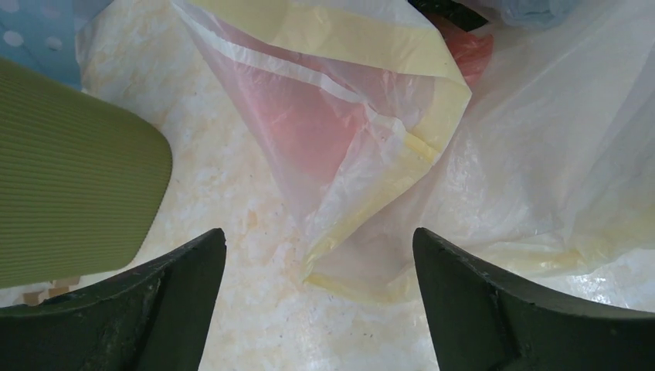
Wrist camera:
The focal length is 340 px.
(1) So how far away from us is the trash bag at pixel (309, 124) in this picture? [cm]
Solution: 22.7 centimeters.
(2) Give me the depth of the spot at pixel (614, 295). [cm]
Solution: 21.9 centimeters.
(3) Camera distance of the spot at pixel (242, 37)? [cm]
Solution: 19.3 centimeters.
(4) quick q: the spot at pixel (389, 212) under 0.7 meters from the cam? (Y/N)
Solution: Y.
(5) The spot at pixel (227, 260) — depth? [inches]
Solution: 14.2 inches.
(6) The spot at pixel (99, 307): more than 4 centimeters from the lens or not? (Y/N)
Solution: Y.
